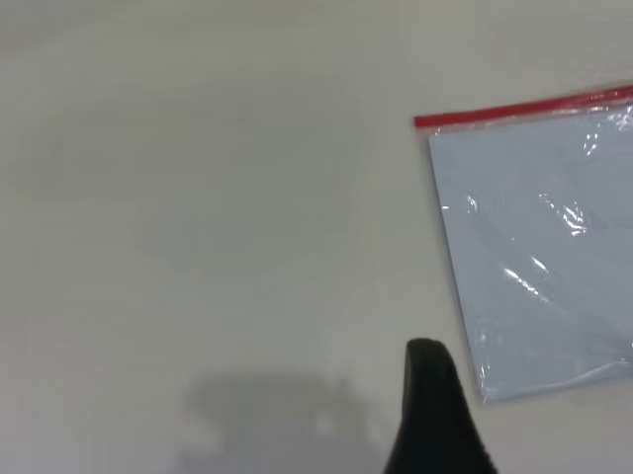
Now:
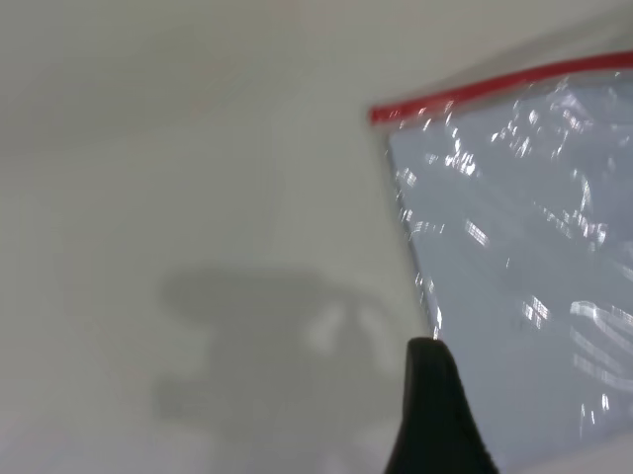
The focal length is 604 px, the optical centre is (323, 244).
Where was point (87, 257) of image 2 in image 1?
[195, 198]
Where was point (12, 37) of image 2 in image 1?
[167, 35]
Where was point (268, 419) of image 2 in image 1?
[313, 342]
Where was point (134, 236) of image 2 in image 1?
[231, 188]
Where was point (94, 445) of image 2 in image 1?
[176, 339]
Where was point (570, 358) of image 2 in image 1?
[565, 334]
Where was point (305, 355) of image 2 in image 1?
[348, 297]
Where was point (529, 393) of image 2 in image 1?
[528, 357]
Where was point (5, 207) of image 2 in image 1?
[141, 154]
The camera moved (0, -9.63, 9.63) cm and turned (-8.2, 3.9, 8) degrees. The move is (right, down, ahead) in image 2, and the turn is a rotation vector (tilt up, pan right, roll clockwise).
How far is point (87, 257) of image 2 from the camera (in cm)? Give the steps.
Match in image 1: (195, 198)
Lens distortion: small
Corrected for the turn = (195, 198) rotated by (8.2, -3.9, -8) degrees = (137, 130)
Parallax in y = 130 - 257 = -127 px
Pixels from centre = 130 - 244 = -114 px
Depth = (focal length · move down - pixels from centre · move ahead) / parallax = (604 · (-9.63) - (-114) · 9.63) / (-127) = (-5816.52 - (-1097.82)) / (-127) = -4718.7 / (-127) = 37.2 cm
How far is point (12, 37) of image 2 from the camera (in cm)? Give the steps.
Match in image 1: (167, 35)
Lens distortion: small
Corrected for the turn = (167, 35) rotated by (8.2, -3.9, -8) degrees = (75, -44)
Parallax in y = -44 - 37 = -81 px
Pixels from centre = -44 - 244 = -288 px
Depth = (focal length · move down - pixels from centre · move ahead) / parallax = (604 · (-9.63) - (-288) · 9.63) / (-81) = (-5816.52 - (-2773.44)) / (-81) = -3043.08 / (-81) = 37.6 cm
